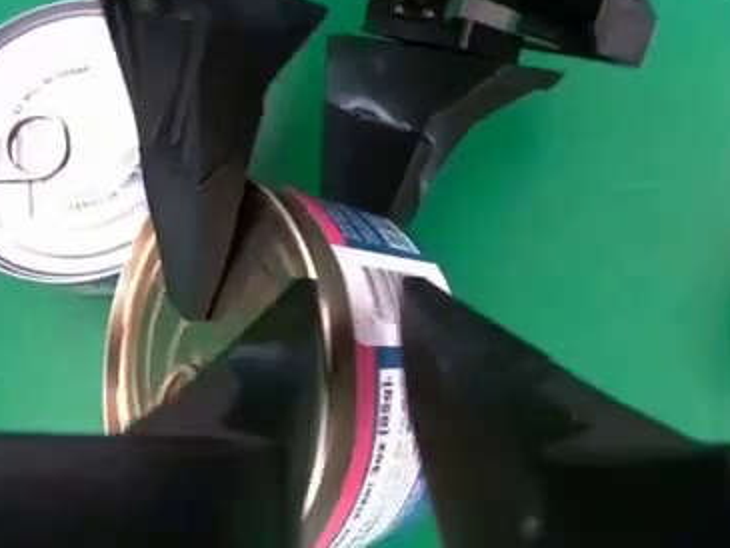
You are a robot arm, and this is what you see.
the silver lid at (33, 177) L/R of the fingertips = left
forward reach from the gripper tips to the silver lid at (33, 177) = 2.9 inches
